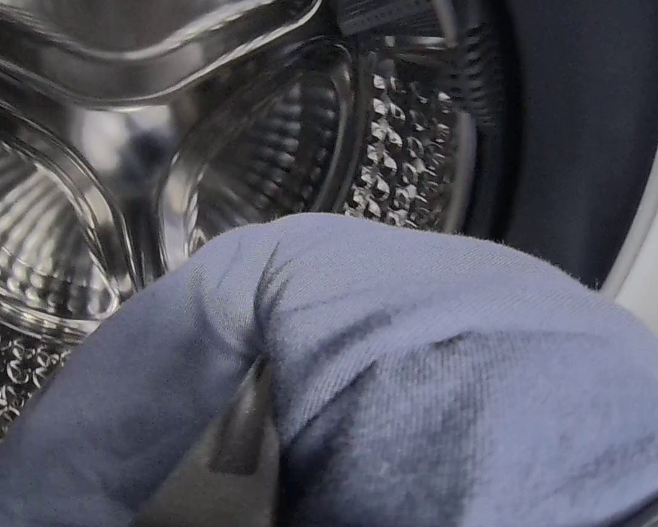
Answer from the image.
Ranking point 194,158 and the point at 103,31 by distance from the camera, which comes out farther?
point 194,158
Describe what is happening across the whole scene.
The view looks into a shiny metal drum with small holes, like the inside of a washing machine. A bunched piece of blue fabric fills the lower part of the view, with part of a gripper finger pressed against it. A dark rim and a bit of white surface show on the right.
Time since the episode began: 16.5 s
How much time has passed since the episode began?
16.5 seconds have passed since the episode began.
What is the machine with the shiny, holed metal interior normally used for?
Washing clothes
